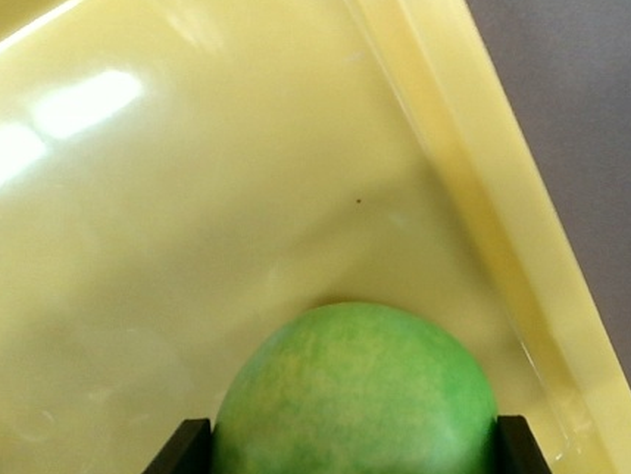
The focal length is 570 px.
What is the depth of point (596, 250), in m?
0.18
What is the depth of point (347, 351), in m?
0.14
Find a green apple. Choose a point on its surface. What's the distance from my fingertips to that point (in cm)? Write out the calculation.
Where the fingertips would meet: pixel (354, 434), depth ≈ 16.4 cm
Green apple: pixel (355, 445), depth ≈ 13.1 cm
Ahead = object depth - fingertip depth = 13.1 - 16.4 = -3.3 cm
Right of the fingertips ≈ 0.2 cm
Down from the fingertips ≈ -1.0 cm
Straight-line distance = √(ahead² + right² + down²) = √((-3.3)² + 0.2² + (-1.0)²) = 3.5 cm
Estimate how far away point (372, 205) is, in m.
0.17
